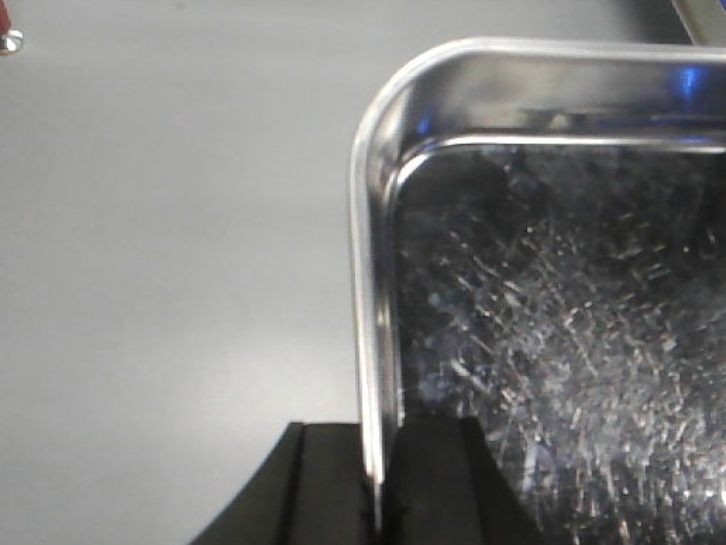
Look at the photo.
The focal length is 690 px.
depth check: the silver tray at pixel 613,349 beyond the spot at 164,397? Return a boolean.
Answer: false
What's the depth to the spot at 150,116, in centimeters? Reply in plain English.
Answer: Relative to the camera, the spot at 150,116 sits at a depth of 149.9cm.
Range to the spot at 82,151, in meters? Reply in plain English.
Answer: Seen from the camera, the spot at 82,151 lies at a depth of 1.447m.
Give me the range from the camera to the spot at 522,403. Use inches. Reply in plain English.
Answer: The depth of the spot at 522,403 is 6.3in.
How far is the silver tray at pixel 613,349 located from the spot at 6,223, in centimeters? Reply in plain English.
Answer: The 3D distance between the silver tray at pixel 613,349 and the spot at 6,223 comes to 146.1cm.
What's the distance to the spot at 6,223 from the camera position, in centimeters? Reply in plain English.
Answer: Relative to the camera, the spot at 6,223 sits at a depth of 139.6cm.
